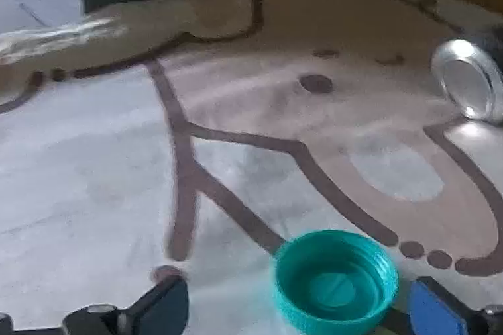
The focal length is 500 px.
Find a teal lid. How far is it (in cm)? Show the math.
Position in the image: (335, 281)
Edges: (274, 286), (397, 286)
Size in the image = 397 − 274 = 123 px
Real size ≈ 5.0 cm
Distance = focal length × real size ÷ size in the image = 500 × 5.0 ÷ 123 = 20.3 cm
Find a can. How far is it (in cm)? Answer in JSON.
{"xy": [498, 71], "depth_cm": 29.6}
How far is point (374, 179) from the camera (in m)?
0.269
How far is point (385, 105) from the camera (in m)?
0.335
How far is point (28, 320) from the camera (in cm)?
17.3
